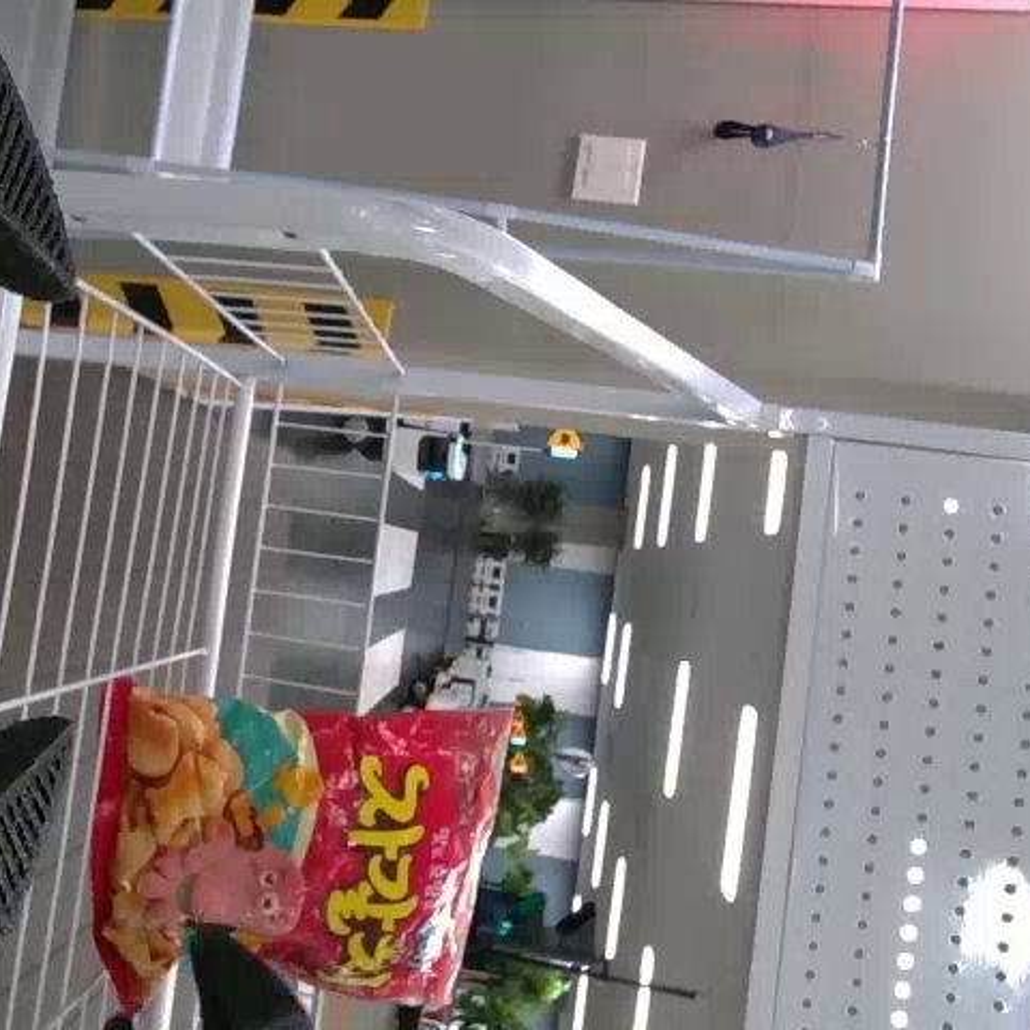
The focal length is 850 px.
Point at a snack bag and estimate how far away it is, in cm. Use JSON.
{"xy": [327, 835], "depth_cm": 42.9}
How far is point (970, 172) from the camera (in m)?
1.44
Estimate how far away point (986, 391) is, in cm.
141.8
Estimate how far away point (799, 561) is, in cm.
48.5
